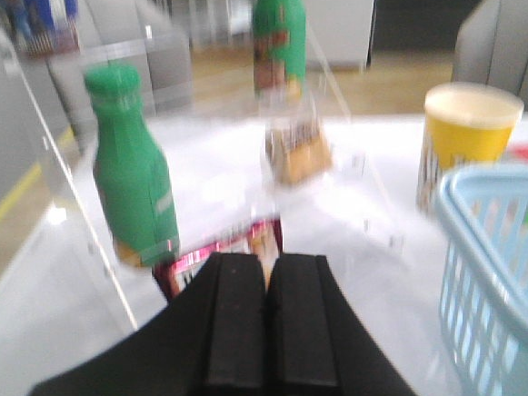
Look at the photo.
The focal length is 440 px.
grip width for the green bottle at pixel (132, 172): 2.4in
